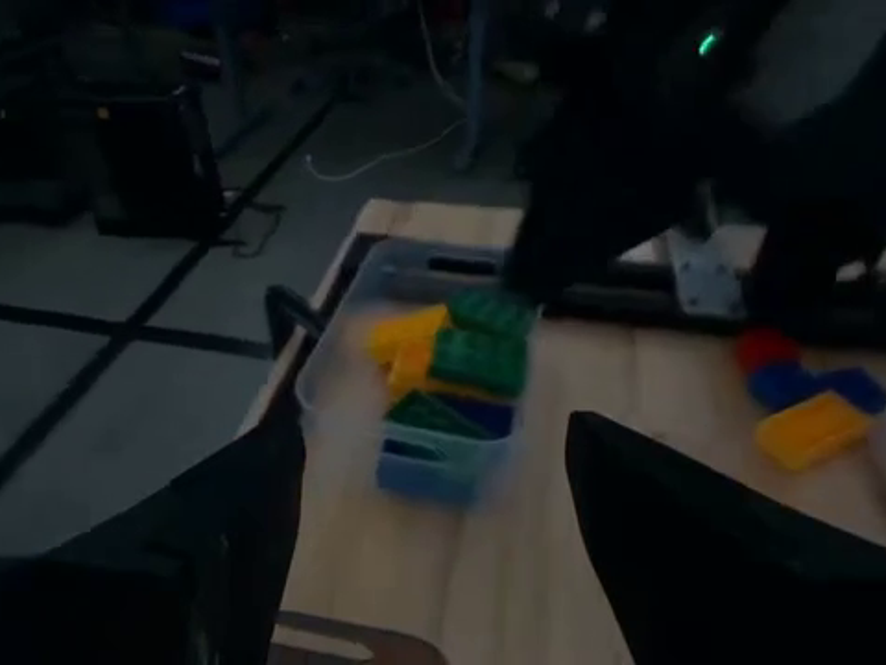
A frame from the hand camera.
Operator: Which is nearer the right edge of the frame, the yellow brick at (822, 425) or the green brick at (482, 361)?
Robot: the yellow brick
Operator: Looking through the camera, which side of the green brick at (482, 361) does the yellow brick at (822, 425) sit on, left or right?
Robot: right
